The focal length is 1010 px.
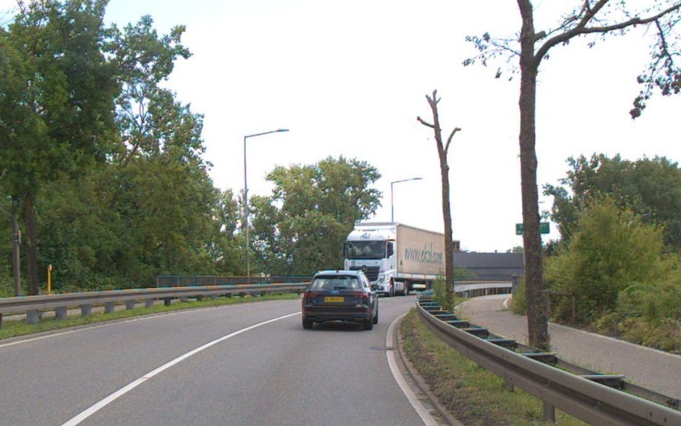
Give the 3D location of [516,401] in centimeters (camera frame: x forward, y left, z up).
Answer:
(1059, -184, -188)

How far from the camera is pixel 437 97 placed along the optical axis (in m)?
24.9

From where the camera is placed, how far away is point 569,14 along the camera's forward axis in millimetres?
11609

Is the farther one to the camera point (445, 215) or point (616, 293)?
point (445, 215)

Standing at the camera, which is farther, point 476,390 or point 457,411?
point 476,390

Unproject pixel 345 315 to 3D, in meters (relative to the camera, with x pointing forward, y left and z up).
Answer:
(24.15, -0.12, -2.35)

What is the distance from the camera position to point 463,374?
13041mm

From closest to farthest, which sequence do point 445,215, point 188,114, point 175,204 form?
1. point 445,215
2. point 175,204
3. point 188,114

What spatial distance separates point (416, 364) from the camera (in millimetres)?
15888

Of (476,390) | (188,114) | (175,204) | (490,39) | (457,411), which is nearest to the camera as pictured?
(457,411)

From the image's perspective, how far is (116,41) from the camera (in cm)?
2518

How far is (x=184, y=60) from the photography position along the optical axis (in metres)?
24.9

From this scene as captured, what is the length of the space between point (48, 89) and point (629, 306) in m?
13.9

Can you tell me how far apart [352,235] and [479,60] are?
44.6m

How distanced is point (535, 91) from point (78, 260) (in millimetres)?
27227

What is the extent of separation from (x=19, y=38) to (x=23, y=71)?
133 cm

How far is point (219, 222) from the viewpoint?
54429 mm

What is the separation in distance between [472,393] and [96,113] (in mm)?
15896

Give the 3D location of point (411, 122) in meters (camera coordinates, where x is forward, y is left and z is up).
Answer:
(25.06, -1.73, 2.11)

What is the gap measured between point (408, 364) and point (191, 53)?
39.3 feet

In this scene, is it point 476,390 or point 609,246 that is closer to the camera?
point 476,390

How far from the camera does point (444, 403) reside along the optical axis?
11.4 meters

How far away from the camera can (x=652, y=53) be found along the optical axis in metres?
12.7
